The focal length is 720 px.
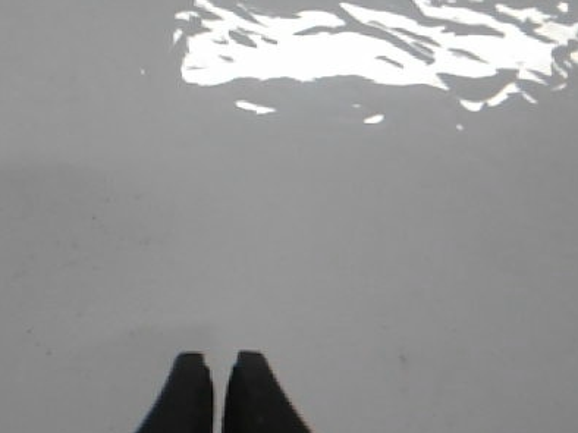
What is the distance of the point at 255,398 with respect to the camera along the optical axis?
9.6cm

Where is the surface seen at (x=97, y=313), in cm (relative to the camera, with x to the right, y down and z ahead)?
(-4.4, 2.2, 16.5)

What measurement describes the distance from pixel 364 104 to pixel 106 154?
6.4 centimetres

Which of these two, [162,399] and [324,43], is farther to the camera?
[324,43]

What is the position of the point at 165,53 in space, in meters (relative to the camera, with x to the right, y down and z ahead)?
(-0.030, -0.040, 0.174)

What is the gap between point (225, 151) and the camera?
0.568 feet

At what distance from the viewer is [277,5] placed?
0.180 metres

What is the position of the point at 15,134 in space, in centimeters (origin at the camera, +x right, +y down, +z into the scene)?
(-6.5, -1.9, 16.6)

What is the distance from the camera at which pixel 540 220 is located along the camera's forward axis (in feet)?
0.601

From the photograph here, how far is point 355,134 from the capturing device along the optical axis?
0.588ft

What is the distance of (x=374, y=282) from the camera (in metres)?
0.175

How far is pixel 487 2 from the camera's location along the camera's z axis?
7.45 inches

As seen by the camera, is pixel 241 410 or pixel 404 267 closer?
pixel 241 410

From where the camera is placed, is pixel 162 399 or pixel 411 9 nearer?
pixel 162 399

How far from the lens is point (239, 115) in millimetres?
175

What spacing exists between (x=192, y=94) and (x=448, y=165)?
0.213 ft

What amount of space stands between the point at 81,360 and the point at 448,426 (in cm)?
8.5

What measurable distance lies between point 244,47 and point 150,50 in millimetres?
23

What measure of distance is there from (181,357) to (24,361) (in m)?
0.071

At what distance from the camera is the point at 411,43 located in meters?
0.184

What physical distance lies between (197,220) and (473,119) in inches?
2.88
